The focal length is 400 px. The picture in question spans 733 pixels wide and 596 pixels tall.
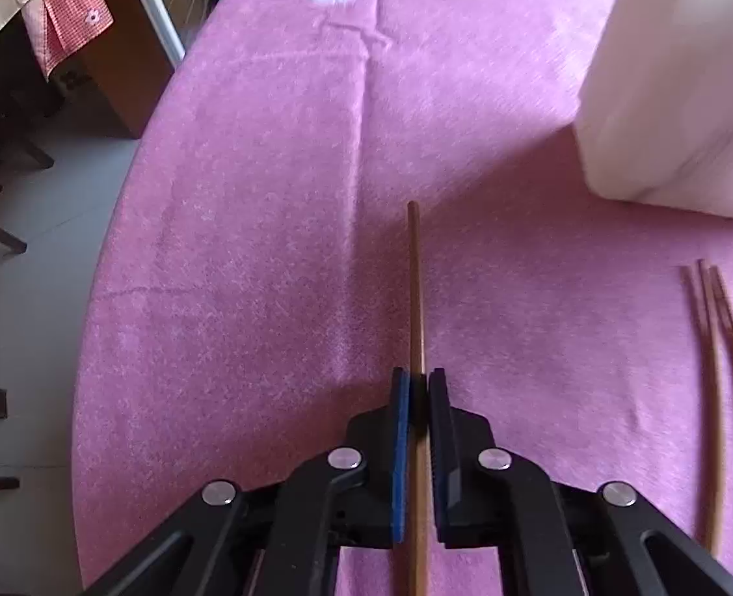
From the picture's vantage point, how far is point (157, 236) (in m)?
0.163

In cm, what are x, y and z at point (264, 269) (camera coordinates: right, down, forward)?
(-4.0, -1.1, 15.2)

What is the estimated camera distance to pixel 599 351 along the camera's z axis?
12.8 centimetres

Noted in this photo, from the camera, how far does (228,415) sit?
135 millimetres

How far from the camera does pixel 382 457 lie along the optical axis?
8.2cm

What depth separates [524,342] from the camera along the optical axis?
13.3 cm

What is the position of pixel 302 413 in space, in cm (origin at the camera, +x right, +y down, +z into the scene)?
(-2.3, 4.0, 13.3)

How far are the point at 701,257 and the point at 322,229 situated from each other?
0.554 ft

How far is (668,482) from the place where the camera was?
4.24 inches

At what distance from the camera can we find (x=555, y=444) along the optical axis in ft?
0.394

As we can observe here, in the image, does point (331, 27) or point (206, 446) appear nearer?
point (206, 446)

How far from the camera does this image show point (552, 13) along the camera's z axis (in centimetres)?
19.3

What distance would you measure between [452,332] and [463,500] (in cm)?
7.3

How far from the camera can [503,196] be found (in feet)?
0.497

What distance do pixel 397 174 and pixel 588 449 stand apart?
130mm

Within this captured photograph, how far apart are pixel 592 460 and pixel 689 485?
1.96 inches

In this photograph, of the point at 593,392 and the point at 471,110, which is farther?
the point at 471,110

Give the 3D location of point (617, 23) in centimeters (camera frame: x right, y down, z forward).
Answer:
(8.6, -9.9, 9.7)

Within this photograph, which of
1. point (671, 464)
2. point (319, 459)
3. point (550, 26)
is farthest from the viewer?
point (550, 26)

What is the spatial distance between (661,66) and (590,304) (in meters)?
0.091

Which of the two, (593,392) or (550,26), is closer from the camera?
(593,392)

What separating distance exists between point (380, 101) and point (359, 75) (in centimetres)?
2.3

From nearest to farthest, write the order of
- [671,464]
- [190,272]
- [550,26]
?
[671,464] → [190,272] → [550,26]
